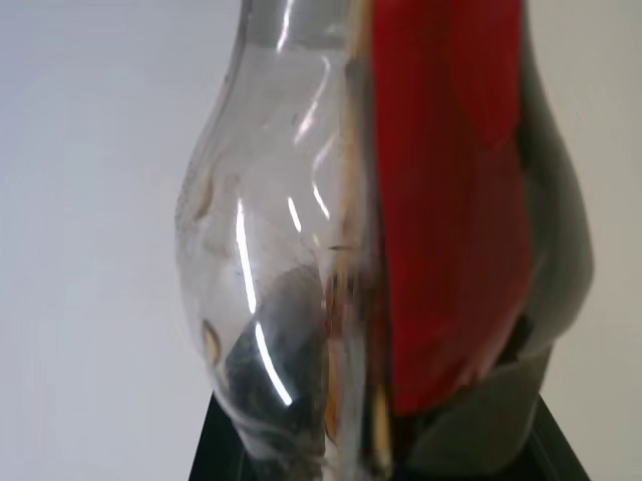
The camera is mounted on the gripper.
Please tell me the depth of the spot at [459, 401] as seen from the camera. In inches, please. 2.3
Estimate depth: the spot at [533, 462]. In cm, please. 5.8
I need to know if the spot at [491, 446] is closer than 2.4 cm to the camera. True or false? False
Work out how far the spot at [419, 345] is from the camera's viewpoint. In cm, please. 8.4
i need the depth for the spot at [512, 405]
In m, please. 0.061
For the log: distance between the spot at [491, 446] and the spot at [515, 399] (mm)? 10
